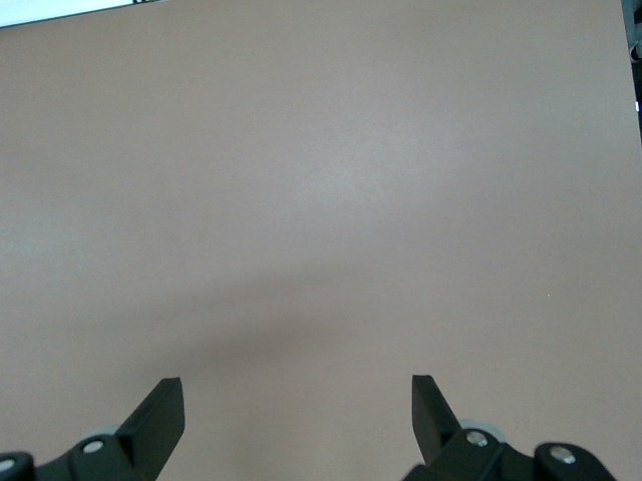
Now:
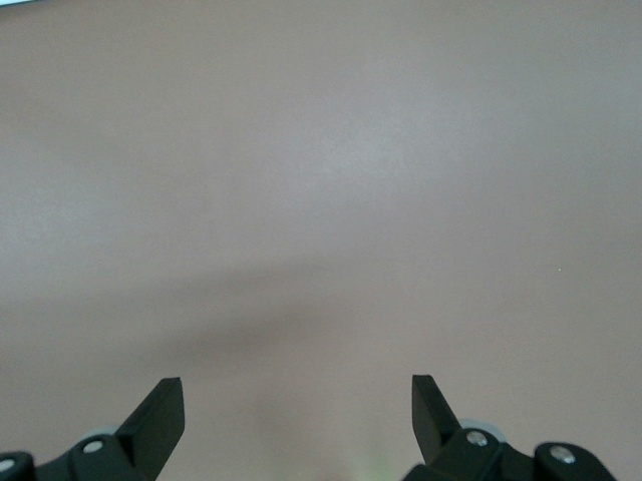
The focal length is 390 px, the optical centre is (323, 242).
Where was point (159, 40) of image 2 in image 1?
[122, 68]
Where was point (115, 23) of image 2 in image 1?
[75, 51]
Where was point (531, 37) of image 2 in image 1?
[506, 58]
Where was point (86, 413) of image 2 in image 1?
hidden
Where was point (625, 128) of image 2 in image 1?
[606, 148]
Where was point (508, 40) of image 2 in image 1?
[483, 61]
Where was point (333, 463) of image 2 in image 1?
out of view
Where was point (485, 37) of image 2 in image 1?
[459, 58]
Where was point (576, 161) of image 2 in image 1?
[559, 183]
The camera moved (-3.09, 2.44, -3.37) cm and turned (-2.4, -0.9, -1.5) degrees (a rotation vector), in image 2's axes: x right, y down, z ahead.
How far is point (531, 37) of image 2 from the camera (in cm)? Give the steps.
Match in image 1: (506, 58)
Lens distortion: small
Corrected for the turn = (506, 58) rotated by (2.4, 0.9, 1.5) degrees = (523, 41)
Parallax in x = 523 - 531 = -8 px, too small to triangulate
Depth: about 63.2 cm
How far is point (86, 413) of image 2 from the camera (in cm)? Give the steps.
Match in image 1: hidden, so can't triangulate
Depth: about 69.5 cm
